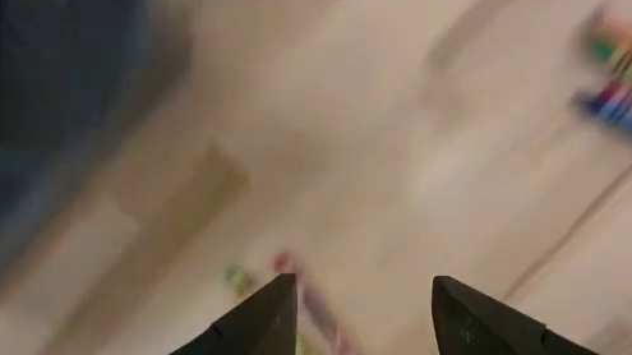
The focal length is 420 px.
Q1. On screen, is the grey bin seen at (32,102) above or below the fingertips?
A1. above

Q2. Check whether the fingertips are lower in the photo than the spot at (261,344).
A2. no

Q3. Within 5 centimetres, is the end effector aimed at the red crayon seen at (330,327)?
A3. no

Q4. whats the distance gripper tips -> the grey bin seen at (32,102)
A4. approx. 17.6 centimetres

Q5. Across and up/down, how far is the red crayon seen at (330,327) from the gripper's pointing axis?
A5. 1.0 centimetres to the left; 7.1 centimetres down

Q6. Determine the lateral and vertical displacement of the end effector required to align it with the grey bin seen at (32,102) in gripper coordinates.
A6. 14.3 centimetres to the left; 4.3 centimetres up

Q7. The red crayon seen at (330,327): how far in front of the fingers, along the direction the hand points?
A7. approx. 8.8 centimetres

